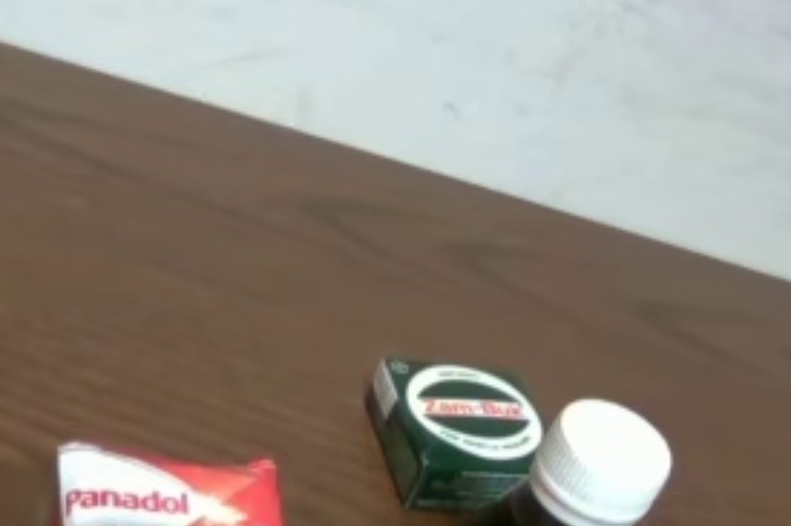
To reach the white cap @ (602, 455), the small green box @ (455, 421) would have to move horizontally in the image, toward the right.
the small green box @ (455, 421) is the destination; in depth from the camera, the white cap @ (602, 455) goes farther
